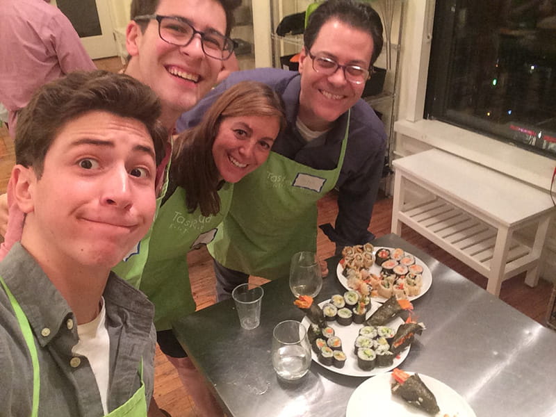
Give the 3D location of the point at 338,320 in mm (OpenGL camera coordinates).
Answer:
(169, -310, -1265)

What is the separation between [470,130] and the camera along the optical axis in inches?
114

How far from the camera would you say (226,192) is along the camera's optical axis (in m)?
1.51

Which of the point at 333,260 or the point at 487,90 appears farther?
the point at 487,90

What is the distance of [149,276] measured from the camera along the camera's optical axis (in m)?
1.49

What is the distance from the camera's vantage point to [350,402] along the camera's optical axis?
103 centimetres

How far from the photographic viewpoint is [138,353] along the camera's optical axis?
35.8 inches

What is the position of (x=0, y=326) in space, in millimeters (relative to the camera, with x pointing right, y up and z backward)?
(-397, -170, -651)

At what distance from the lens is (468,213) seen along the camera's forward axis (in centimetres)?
262

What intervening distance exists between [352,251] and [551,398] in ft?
2.19

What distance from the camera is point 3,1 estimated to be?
1.91 metres

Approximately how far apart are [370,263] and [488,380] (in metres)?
0.49

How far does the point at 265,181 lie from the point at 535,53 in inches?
70.8

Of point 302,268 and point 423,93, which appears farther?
point 423,93

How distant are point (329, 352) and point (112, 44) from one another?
21.9 feet

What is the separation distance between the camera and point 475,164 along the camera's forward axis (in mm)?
2674

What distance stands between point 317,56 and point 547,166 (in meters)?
1.62

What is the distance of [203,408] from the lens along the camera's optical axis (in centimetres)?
171

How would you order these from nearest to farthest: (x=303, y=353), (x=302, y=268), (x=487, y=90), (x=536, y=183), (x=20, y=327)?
(x=20, y=327)
(x=303, y=353)
(x=302, y=268)
(x=536, y=183)
(x=487, y=90)

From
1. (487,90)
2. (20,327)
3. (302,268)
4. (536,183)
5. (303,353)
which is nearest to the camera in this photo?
(20,327)

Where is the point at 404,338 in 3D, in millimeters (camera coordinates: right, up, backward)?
(324, -333, -1163)

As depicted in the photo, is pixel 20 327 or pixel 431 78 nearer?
pixel 20 327

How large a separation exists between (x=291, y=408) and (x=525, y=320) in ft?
2.28
